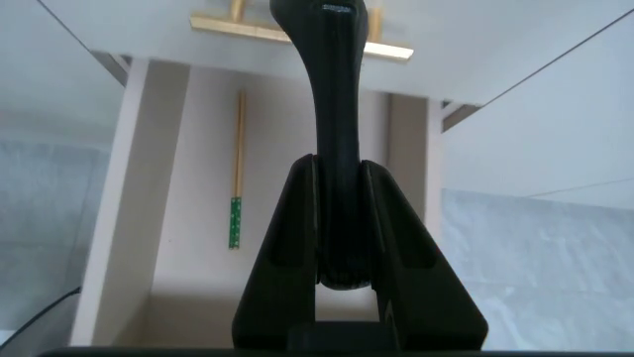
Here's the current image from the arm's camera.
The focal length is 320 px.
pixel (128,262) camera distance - 35.7cm.
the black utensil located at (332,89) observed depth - 12.8cm.
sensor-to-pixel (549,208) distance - 94.7cm.
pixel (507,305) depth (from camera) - 88.7cm.
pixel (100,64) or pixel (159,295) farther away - Pixel (159,295).
